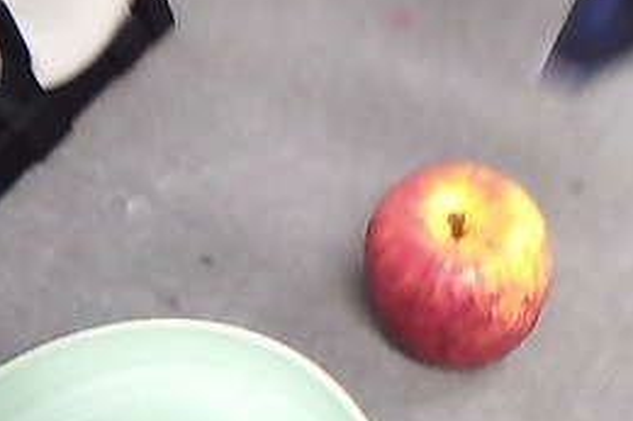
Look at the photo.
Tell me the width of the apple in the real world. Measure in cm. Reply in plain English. To fit around the apple, the fingers should spread 6.9 centimetres.
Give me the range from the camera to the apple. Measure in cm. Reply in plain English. The apple is at a depth of 40.7 centimetres.
